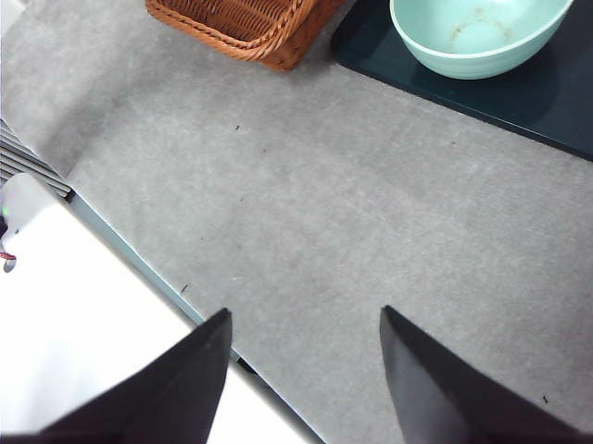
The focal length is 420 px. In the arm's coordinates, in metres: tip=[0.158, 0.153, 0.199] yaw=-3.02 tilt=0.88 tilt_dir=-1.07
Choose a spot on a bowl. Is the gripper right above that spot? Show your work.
Bowl: at (472, 37)
Spot straight below the gripper: (414, 371)
Offset right in the image: about 0.074 m
Offset up in the image: about 0.248 m
Image right, in the arm's axes = (cos(yaw), sin(yaw)) = (cos(-3.02), sin(-3.02)) = (-0.993, -0.121)
Image up, in the arm's axes = (-sin(yaw), cos(yaw)) = (0.121, -0.993)
Move = offset right * image right + offset up * image up = 0.074 * (-0.993, -0.121) + 0.248 * (0.121, -0.993) = (-0.043, -0.255) m
New position = tip + move = (0.158, 0.153) + (-0.043, -0.255) = (0.115, -0.102) m
Distance to move = sqrt((-0.043)^2 + (-0.255)^2) = 0.259 m
Lined up (within 0.02 m)? 0.259 >= 0.02, so no
